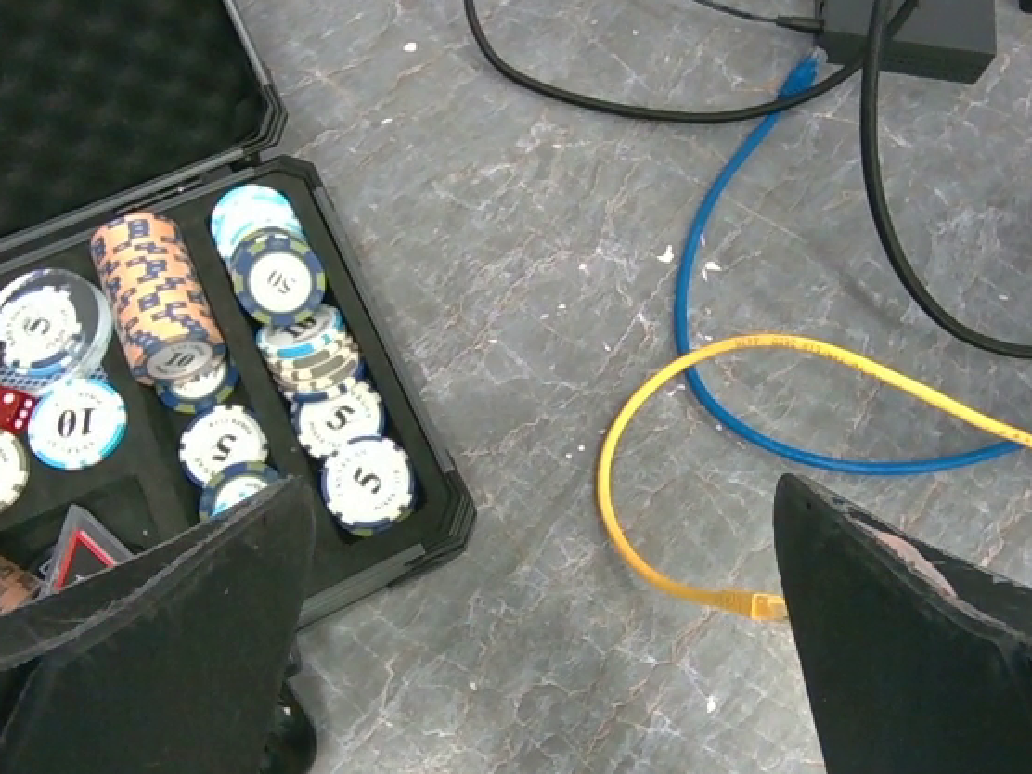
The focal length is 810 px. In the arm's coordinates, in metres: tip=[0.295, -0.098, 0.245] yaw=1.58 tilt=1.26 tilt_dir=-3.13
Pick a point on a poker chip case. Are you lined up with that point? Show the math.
Poker chip case: pixel (8, 93)
Where the gripper would land if it went straight down: (551, 621)
Gap right in the image ≈ -0.244 m
Gap up in the image ≈ 0.226 m
Image right, in the arm's axes = (cos(yaw), sin(yaw)) = (cos(1.58), sin(1.58)) = (-0.009, 1.000)
Image up, in the arm's axes = (-sin(yaw), cos(yaw)) = (-1.000, -0.009)
Move = gap right × image right + gap up × image up = -0.244 × (-0.009, 1.000) + 0.226 × (-1.000, -0.009) = (-0.224, -0.246) m
New position = tip + move = (0.295, -0.098) + (-0.224, -0.246) = (0.071, -0.344) m
Distance to move = √((-0.224)² + (-0.246)²) = 0.333 m
Lined up (within 0.02 m)? 0.333 ≥ 0.02, so no
